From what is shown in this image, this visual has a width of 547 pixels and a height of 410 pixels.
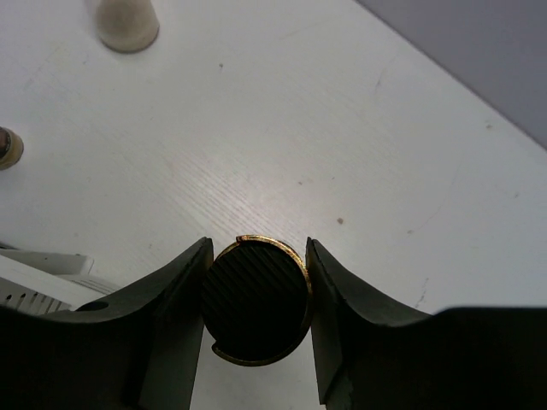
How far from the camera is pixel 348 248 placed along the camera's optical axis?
1.099 ft

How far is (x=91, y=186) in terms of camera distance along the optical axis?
0.324 m

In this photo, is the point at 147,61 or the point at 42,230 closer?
the point at 42,230

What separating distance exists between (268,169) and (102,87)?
192 mm

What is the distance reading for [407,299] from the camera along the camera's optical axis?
331 millimetres

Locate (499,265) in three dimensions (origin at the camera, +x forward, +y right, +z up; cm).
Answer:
(34.6, 23.6, -5.8)

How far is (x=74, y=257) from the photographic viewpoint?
296 millimetres

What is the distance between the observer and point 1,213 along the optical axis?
1.025ft

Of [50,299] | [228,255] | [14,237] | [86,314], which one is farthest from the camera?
[14,237]

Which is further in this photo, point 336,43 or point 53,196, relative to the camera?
point 336,43

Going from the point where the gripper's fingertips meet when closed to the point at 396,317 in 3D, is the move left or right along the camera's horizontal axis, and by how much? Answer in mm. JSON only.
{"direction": "right", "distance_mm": 31}

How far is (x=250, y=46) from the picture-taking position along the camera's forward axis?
36.4 cm

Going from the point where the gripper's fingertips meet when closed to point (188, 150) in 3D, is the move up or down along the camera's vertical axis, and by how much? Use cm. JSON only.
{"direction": "up", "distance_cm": 7.6}

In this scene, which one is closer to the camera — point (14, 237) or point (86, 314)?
point (86, 314)

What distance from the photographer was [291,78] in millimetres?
361

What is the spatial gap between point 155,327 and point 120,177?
0.287 m

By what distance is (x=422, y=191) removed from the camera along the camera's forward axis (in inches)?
13.86

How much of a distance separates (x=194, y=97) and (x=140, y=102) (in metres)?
0.055

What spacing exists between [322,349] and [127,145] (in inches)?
11.90

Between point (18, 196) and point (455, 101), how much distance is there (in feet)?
1.531

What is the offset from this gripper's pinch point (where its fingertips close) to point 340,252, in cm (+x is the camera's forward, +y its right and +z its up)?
(18.4, 7.3, -2.6)

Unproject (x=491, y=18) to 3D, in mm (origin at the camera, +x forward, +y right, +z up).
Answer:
(310, 204, 180)

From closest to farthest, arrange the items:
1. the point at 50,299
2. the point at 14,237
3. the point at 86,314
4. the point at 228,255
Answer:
the point at 86,314
the point at 228,255
the point at 50,299
the point at 14,237

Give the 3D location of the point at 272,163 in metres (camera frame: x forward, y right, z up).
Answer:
(0.343, -0.002, 0.047)

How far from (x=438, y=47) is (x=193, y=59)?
0.883 ft

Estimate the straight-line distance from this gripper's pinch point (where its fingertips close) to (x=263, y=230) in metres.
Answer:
0.181

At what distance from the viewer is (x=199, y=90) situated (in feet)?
1.148
